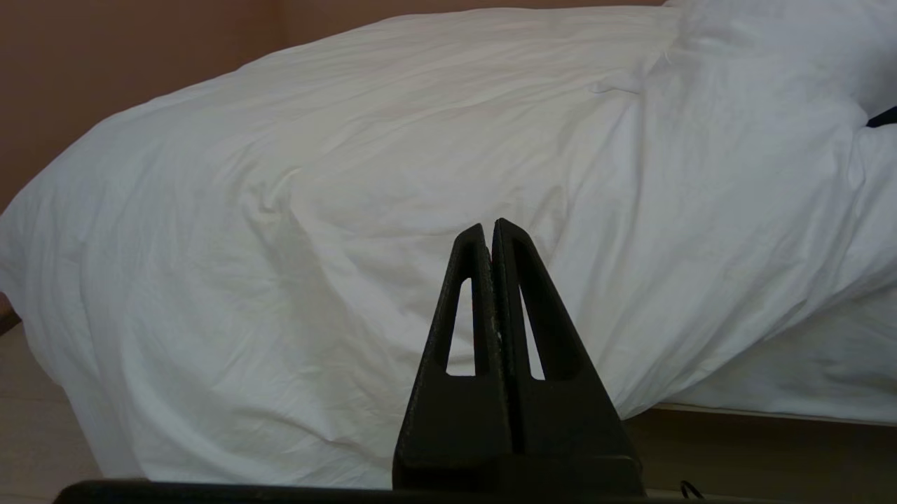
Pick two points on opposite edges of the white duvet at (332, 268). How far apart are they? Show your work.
True size ≈ 110.3 cm
Opposite edges: (36, 354), (862, 115)
Apparent size = √((862 − 36)² + (354 − 115)²) = 860 px
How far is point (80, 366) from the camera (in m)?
0.607
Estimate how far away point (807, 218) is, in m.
0.384
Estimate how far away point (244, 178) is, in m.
0.506
